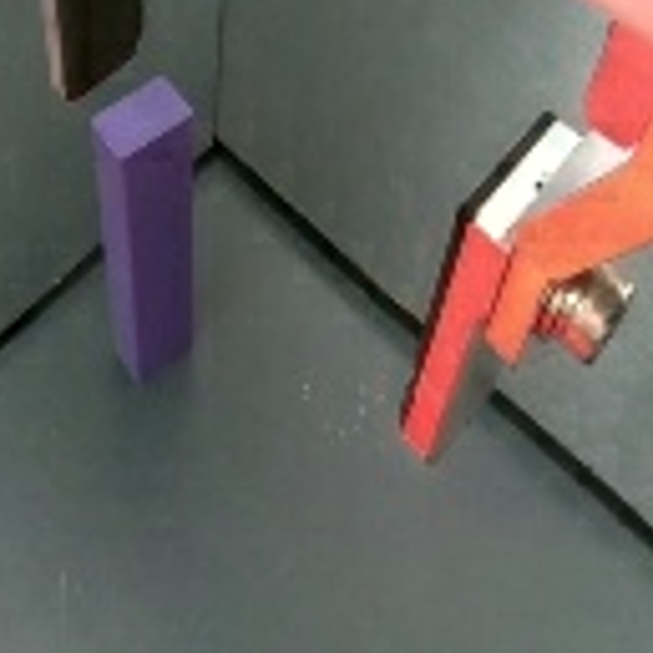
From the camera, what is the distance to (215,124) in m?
0.417

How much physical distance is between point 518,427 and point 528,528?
0.123ft

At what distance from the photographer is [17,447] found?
0.322 meters

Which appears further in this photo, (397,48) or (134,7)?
(397,48)

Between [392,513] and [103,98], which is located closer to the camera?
[392,513]

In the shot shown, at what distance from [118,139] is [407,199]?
149 millimetres

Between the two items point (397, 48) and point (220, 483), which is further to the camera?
point (397, 48)

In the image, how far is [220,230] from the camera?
39.7 cm

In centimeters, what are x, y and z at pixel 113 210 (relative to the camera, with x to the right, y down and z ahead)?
(-7.9, -3.3, 28.9)

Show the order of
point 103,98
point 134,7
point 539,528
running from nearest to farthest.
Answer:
point 134,7
point 539,528
point 103,98

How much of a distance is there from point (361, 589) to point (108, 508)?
10.4cm

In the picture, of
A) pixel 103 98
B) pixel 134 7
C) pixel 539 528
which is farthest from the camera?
pixel 103 98

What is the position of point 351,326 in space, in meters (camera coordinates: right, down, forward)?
(0.011, 0.000, 0.378)

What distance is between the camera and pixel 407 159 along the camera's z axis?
37.7cm

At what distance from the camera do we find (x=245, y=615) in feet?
0.988

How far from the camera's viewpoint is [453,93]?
37.1cm

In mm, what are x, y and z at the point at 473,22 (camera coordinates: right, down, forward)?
(63, -100, 368)

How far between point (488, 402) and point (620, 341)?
56 millimetres

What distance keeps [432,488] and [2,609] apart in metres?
0.178

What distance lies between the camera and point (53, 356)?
347mm

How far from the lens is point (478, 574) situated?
0.324m

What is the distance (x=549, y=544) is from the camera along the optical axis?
1.100 ft

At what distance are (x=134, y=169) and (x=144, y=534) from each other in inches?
4.36
